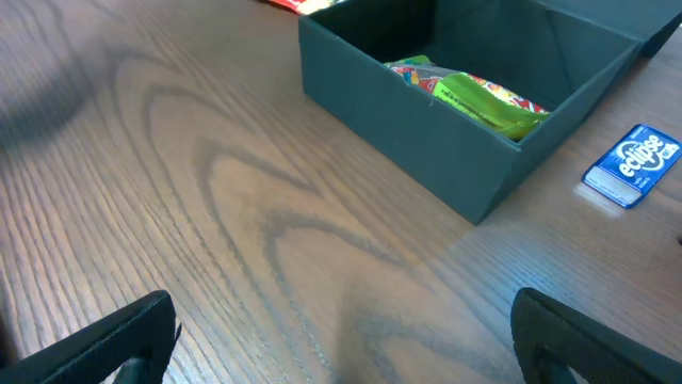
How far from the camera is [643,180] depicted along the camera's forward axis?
0.252 meters

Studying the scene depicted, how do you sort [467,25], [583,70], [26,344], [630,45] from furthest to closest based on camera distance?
1. [467,25]
2. [583,70]
3. [630,45]
4. [26,344]

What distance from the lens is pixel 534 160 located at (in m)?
0.249

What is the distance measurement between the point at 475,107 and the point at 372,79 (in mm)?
74

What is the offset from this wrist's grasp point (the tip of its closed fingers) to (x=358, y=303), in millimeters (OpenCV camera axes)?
(13, 35, 120)

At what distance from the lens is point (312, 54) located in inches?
11.44

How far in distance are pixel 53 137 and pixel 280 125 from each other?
19.8 cm

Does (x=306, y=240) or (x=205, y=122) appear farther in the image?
(x=205, y=122)

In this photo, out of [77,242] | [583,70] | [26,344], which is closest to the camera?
[26,344]

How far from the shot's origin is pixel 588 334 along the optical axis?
6.7 cm

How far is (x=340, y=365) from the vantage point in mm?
192

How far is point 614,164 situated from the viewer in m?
0.261

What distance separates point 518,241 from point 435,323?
0.294 feet

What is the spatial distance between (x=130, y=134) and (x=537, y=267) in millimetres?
340

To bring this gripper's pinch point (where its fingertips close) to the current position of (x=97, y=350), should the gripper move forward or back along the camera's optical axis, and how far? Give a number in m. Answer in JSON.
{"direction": "back", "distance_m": 0.026}

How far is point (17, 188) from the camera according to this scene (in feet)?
0.868

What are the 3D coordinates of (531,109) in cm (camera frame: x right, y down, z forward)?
(13.4, -5.6, 23.8)

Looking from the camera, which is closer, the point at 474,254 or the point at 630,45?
the point at 474,254

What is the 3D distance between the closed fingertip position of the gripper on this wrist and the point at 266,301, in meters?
0.132

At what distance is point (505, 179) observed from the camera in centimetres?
21.0

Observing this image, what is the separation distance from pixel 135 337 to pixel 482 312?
0.638 ft

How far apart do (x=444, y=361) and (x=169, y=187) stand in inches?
8.96

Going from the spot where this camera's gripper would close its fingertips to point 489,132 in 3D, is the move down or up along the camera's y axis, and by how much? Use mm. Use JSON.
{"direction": "up", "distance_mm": 67}

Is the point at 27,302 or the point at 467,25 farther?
the point at 467,25

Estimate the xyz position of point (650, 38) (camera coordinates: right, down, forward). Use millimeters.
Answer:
(237, -115, 260)

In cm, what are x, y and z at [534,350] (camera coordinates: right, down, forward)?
(4.7, 3.9, 8.2)

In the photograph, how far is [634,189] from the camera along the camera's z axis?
0.819 ft
